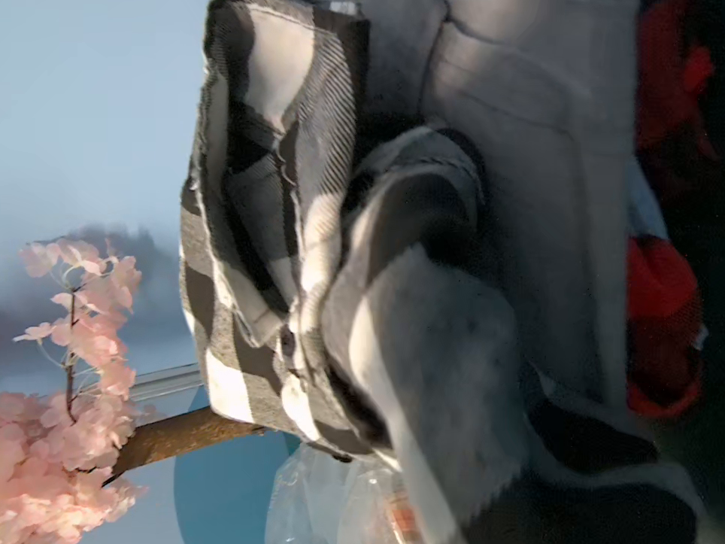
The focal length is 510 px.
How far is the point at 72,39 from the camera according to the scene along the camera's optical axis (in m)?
0.488

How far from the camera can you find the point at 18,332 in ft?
2.681

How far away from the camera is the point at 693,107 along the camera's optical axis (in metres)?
0.165

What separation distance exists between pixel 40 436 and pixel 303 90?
701 millimetres

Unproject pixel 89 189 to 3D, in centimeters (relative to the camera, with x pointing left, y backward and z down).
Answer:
(28.4, -63.1, -8.0)

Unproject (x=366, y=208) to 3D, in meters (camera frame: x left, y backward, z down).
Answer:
(-0.002, -0.129, -0.014)

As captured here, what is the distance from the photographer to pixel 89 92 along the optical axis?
1.747 feet

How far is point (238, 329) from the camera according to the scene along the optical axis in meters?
0.204

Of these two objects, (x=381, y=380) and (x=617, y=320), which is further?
(x=617, y=320)

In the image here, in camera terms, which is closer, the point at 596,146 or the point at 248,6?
the point at 596,146

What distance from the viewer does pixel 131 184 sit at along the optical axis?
0.643 metres

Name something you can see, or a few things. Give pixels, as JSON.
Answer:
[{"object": "black-and-white checked shirt", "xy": [449, 268]}]

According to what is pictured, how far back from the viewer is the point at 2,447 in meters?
0.663

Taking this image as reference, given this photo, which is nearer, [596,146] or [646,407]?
[596,146]

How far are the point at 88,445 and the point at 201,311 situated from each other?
581mm

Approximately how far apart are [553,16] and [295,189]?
8.6 centimetres

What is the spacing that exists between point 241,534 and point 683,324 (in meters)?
1.043

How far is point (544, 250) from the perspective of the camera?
0.146 meters
